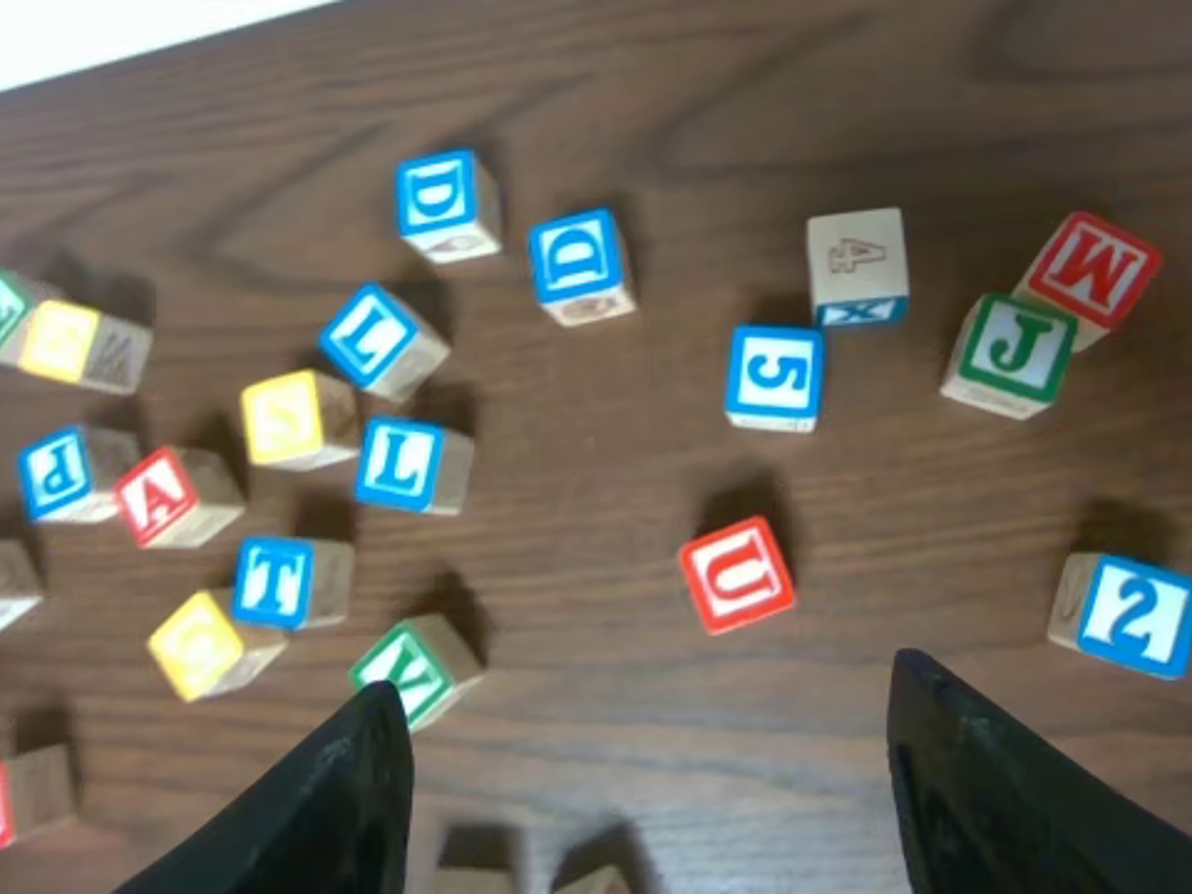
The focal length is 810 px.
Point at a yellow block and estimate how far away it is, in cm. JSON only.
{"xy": [63, 331], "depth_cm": 32.6}
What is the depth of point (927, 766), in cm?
8.2
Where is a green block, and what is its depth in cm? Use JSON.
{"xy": [1021, 334], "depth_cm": 25.1}
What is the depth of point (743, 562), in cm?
25.9
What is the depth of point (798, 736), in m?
0.28
